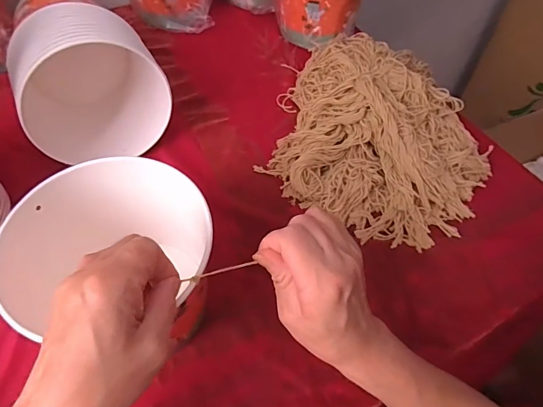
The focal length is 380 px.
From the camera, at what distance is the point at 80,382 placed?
19.4 centimetres

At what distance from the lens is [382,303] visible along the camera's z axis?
0.415 m

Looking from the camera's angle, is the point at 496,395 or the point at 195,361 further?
the point at 496,395

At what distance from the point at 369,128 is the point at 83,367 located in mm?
416

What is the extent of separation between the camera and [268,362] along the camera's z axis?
1.213 ft

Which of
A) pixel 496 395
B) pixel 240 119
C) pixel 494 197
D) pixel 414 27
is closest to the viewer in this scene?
pixel 494 197

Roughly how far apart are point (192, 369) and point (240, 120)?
353mm

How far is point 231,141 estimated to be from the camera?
550 millimetres

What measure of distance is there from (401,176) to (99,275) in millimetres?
378

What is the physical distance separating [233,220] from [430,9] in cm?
163.9

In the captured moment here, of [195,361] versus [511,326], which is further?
[511,326]

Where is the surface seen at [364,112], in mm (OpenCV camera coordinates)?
(119, -117, 496)

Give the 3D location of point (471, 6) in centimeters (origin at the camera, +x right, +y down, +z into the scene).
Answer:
(77.0, -76.1, 149.0)

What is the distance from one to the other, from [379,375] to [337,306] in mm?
72

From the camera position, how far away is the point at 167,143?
52.8cm

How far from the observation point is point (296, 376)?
366mm

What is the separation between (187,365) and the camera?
368mm

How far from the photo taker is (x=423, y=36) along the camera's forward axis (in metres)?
1.736

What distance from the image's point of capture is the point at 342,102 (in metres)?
0.511

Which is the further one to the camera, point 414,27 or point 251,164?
point 414,27

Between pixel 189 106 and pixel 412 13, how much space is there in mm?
1548

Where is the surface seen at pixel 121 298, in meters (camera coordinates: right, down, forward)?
(-0.082, 0.052, 0.208)

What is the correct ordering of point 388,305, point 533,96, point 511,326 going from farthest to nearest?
point 533,96 → point 511,326 → point 388,305
